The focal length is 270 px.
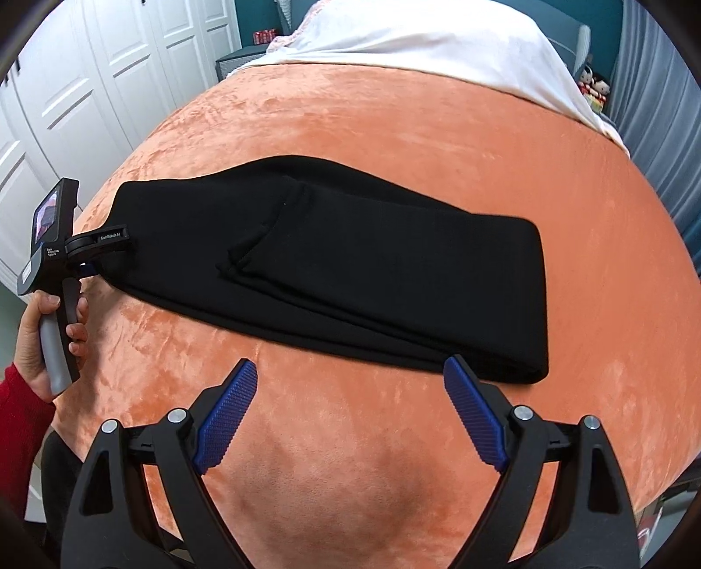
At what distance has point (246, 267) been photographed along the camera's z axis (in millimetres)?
240

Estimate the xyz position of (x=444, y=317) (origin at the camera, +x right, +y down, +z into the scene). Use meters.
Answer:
(0.081, 0.028, 0.217)

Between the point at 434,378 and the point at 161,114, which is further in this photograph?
the point at 161,114

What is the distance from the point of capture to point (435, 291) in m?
0.230

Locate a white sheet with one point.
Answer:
(416, 39)

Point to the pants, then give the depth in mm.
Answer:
(373, 262), 243 mm

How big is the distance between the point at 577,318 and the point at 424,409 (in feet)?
0.694

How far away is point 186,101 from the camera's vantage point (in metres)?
1.067

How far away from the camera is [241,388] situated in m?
0.098

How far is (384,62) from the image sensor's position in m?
0.666

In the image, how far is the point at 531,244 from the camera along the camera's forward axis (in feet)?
0.834

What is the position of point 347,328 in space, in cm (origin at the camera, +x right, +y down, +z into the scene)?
(-0.1, 3.5, 21.5)

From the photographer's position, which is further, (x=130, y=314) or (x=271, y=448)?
(x=130, y=314)

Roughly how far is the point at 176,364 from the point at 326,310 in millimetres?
148

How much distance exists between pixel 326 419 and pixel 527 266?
247mm

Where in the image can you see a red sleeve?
(17, 420)

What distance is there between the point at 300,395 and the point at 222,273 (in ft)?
0.444

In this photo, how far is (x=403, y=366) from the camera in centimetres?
20.3

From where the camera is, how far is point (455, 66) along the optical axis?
62.4 cm
